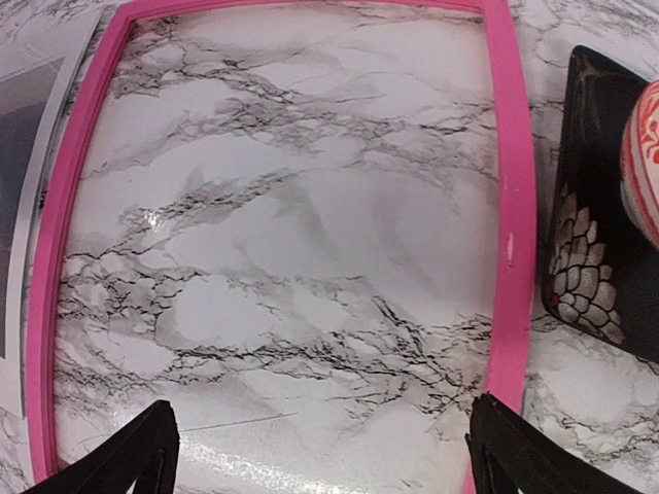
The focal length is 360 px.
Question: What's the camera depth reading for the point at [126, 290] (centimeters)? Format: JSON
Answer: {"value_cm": 21.3}

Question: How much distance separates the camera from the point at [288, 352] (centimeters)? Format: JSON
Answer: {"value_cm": 19.4}

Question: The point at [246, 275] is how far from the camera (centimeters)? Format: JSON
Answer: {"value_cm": 20.4}

